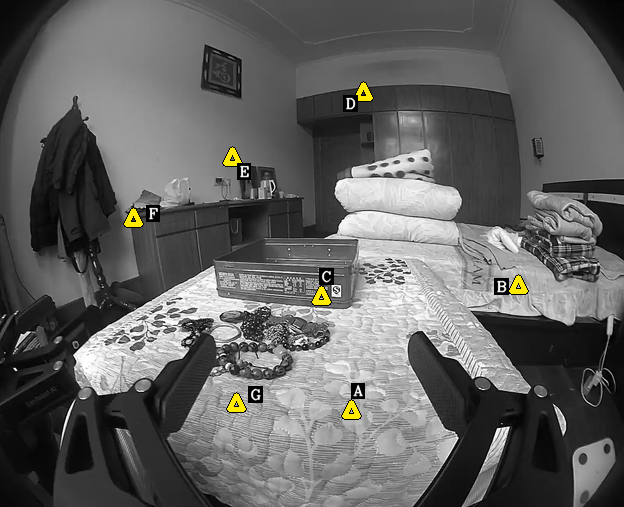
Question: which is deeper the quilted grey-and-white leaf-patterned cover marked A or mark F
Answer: mark F

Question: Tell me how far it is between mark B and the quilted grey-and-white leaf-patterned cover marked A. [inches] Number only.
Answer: 37.6

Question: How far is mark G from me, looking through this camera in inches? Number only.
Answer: 7.0

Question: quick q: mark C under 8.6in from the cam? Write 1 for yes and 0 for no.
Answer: 0

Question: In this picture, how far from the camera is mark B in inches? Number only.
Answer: 27.4

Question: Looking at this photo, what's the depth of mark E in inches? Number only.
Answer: 100.3

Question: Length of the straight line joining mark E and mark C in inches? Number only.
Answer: 108.1

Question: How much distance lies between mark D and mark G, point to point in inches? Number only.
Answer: 164.3

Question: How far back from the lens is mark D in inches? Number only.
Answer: 119.5

